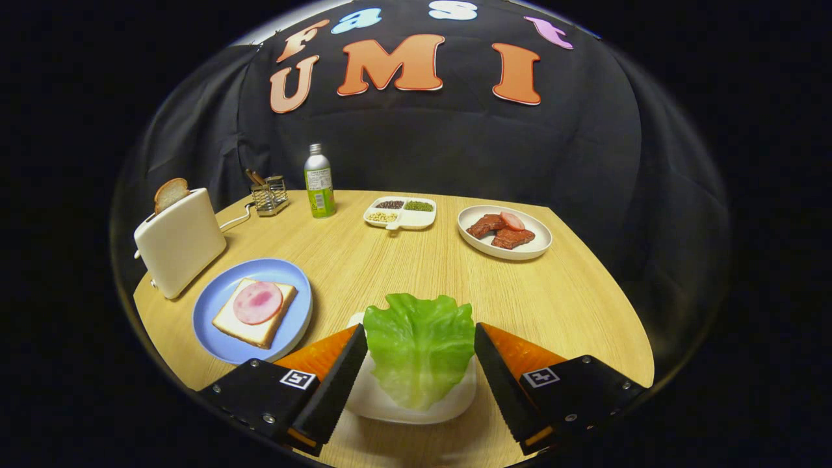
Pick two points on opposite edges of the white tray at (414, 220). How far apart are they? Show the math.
Real size ≈ 17.2 cm
Edges: (364, 212), (435, 212)
Size in pixels = 435 − 364 = 71 px
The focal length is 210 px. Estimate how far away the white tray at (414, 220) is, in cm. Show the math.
Distance from the camera = focal length × real size / size in pixels = 210 × 17.2 / 71 = 50.9 cm
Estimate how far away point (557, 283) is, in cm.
30.5
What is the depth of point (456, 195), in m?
0.73
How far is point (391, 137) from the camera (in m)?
0.64
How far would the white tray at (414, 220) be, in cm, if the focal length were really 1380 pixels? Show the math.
Distance from the camera = focal length × real size / size in pixels = 1380 × 17.2 / 71 = 334.3 cm
